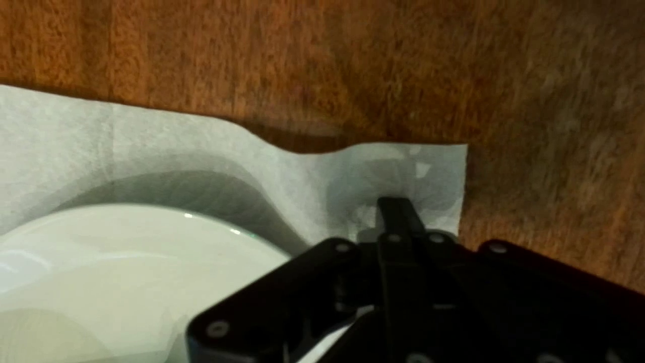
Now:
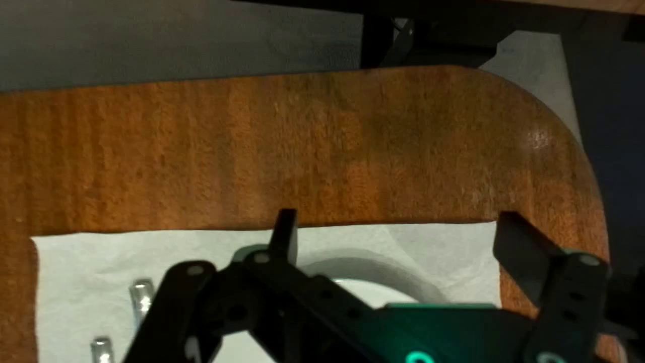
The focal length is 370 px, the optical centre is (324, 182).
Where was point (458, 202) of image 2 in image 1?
[514, 87]
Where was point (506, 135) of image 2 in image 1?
out of view
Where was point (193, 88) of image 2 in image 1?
out of view
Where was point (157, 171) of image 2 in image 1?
out of view
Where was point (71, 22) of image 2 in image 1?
out of view
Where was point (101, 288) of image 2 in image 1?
out of view
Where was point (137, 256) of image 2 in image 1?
out of view
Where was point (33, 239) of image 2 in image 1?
out of view
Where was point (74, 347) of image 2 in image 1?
out of view
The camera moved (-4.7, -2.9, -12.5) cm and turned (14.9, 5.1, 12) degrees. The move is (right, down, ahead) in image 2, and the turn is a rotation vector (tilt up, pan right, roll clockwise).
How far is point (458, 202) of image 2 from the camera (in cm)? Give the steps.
Same point in image 1: (514, 87)
Lens distortion: small
Corrected for the turn = (514, 87) rotated by (-14.9, -5.1, -12) degrees = (455, 155)
Shift in y = 155 - 202 = -47 px
Pixels from centre = 155 - 182 = -27 px
Depth = (focal length · move down - pixels from centre · move ahead) / shift = (370 · (-2.9) - (-27) · (-12.5)) / (-47) = (-1073 - 337.5) / (-47) = -1410.5 / (-47) = 30.0 cm
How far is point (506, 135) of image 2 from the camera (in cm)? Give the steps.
Same point in image 1: out of view, so can't triangulate
Depth ≈ 29.8 cm
